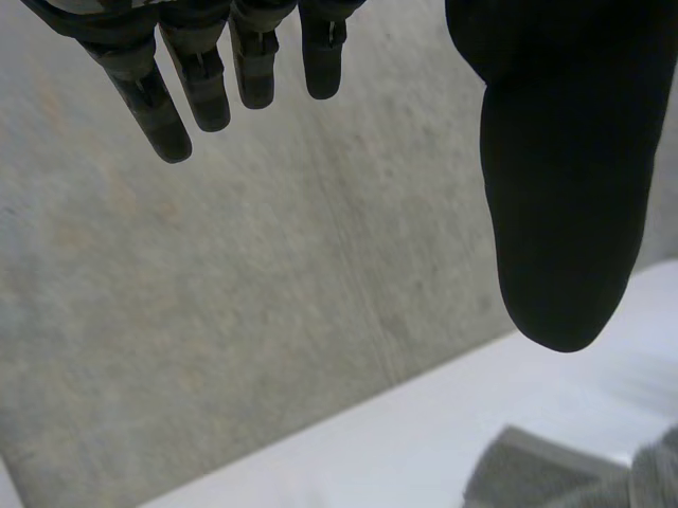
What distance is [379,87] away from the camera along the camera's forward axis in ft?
2.281

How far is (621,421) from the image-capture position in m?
0.486

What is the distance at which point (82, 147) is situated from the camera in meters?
0.579

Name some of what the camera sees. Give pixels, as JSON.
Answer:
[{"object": "towel", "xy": [550, 477]}]

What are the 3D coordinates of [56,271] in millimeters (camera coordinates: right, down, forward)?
(-399, 20, 580)

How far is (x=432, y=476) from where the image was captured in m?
0.486

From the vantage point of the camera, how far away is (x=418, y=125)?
2.350ft

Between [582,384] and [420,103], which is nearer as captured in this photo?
[582,384]

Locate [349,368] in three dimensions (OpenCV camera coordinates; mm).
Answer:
(15, 186, 695)

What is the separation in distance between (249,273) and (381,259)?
0.220 m

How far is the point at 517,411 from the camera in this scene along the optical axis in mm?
550

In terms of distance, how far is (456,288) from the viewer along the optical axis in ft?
2.434

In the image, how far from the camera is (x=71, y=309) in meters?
0.587

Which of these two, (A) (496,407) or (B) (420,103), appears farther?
(B) (420,103)

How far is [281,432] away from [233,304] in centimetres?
22.1

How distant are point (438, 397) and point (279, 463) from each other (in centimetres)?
25.6

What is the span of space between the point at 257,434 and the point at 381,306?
0.287m
